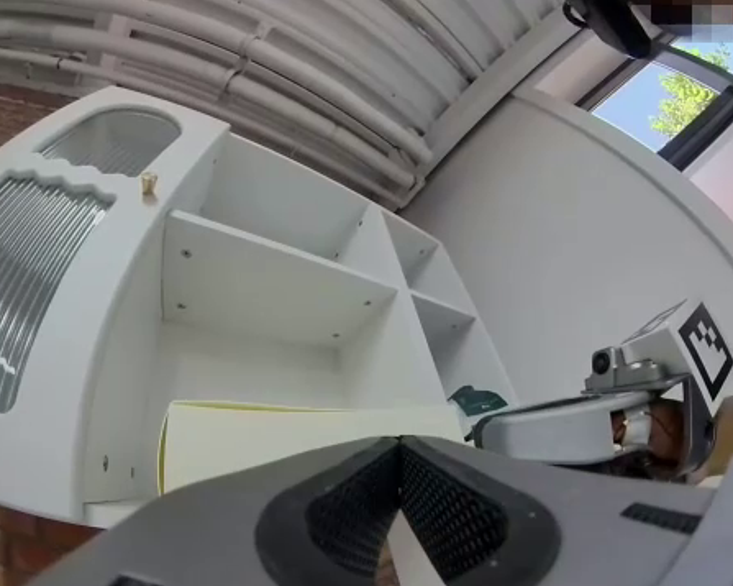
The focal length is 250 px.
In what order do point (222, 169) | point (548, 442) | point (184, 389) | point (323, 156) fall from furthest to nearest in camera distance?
1. point (323, 156)
2. point (222, 169)
3. point (184, 389)
4. point (548, 442)

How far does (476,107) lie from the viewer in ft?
3.955

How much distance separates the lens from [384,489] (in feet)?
0.283

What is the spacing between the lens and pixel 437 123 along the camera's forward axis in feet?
4.699

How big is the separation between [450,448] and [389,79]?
1776 mm

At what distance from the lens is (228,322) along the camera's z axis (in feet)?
1.533

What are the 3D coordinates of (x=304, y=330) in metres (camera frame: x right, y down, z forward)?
(-0.138, 0.082, 0.538)

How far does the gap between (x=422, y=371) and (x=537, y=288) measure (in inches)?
29.80

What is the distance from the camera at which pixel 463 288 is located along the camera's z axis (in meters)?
0.738

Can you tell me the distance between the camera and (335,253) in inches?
31.89

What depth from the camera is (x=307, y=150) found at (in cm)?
115.2

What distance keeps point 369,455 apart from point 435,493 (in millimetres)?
29

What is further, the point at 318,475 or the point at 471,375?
the point at 471,375

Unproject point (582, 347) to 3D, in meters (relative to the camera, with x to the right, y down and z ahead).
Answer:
(0.745, 0.182, 0.655)

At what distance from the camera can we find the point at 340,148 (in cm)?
116.5

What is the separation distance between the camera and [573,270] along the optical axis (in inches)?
29.33

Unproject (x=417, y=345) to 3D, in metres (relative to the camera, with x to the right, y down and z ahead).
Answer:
(0.090, 0.094, 0.425)

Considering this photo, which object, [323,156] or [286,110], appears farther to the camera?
[323,156]

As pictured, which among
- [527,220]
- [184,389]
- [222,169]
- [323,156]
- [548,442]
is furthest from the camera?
[323,156]

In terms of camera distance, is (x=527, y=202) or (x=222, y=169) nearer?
(x=222, y=169)

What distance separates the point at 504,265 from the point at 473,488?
1.123m

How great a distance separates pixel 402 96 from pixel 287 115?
787mm

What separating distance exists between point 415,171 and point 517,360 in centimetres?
115.9
